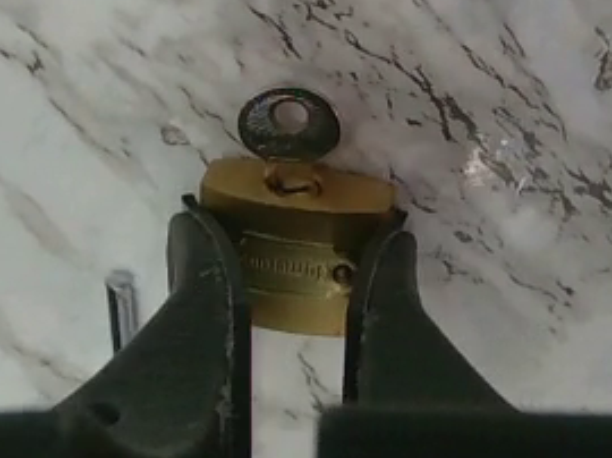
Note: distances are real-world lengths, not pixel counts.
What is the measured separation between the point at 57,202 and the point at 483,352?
81 millimetres

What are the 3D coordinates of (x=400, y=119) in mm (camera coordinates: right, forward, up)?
(15, 139, 17)

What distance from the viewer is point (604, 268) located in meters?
0.15

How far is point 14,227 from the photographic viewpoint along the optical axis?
160 millimetres

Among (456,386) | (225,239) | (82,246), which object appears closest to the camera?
(456,386)

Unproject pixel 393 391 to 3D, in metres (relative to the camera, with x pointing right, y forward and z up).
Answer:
(0.008, 0.082, -0.014)

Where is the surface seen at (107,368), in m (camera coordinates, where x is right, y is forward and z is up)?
(-0.019, 0.091, -0.013)

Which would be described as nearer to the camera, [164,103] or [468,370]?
[468,370]

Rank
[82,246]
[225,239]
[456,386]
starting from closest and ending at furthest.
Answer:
1. [456,386]
2. [225,239]
3. [82,246]

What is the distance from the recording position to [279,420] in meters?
0.08

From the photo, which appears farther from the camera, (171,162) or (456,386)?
(171,162)

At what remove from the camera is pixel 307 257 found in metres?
0.13

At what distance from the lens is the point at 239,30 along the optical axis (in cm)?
13.3

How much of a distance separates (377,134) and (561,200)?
0.03 metres

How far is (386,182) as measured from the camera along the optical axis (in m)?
0.15

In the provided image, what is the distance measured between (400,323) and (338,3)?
0.05 meters

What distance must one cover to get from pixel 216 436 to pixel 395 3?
7.9 cm

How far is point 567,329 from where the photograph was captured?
6.38 inches

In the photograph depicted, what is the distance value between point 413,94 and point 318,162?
0.065 feet

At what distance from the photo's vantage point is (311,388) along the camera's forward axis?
0.08m

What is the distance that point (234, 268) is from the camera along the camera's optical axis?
122mm

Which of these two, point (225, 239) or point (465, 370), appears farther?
point (225, 239)
